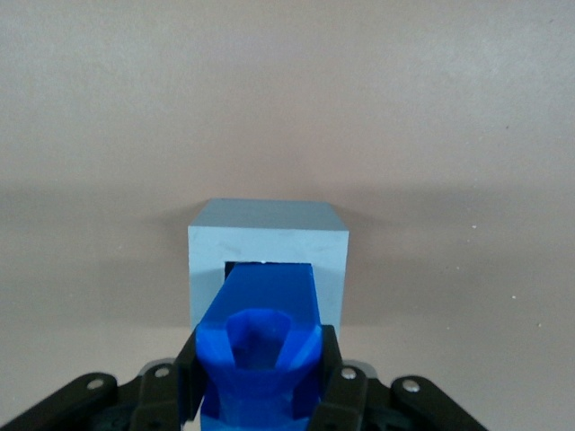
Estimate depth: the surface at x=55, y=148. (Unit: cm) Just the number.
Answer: 25.3
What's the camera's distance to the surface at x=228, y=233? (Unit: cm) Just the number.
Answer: 19.3
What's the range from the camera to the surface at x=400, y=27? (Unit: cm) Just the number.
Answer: 24.6
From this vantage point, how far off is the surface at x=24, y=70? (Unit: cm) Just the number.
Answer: 23.9
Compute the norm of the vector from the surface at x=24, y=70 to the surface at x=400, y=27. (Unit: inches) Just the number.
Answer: 10.5
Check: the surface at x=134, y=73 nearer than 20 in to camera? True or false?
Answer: true
